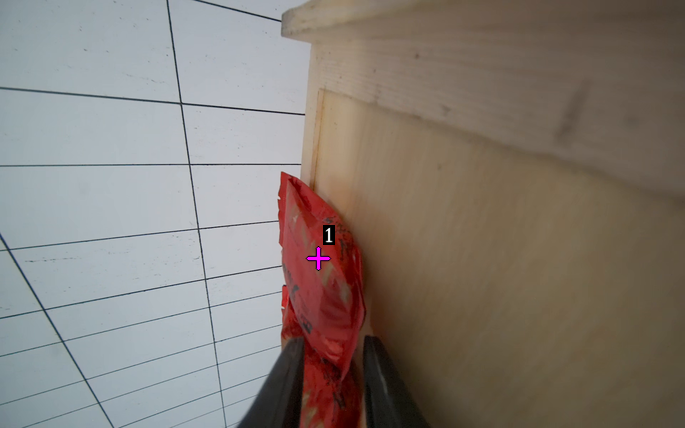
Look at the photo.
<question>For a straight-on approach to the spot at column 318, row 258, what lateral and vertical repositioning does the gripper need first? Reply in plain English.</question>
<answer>Depth aside, aligning with the spot at column 318, row 258 needs a move of 0.6 cm left and 3.0 cm up.</answer>
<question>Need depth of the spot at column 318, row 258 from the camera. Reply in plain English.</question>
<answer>The spot at column 318, row 258 appears at a camera distance of 9.5 cm.</answer>
